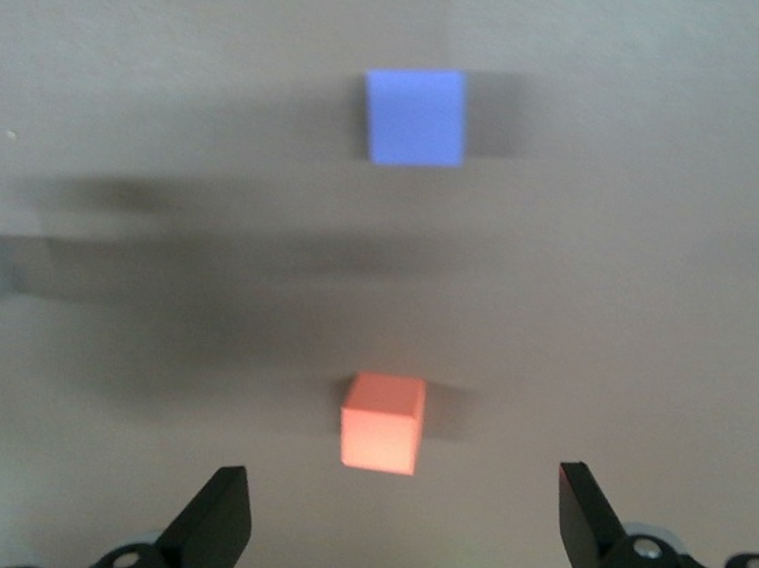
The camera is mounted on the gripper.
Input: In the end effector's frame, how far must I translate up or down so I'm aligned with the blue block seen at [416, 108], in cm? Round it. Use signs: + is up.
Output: 15
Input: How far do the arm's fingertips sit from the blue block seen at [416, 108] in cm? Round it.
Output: 25
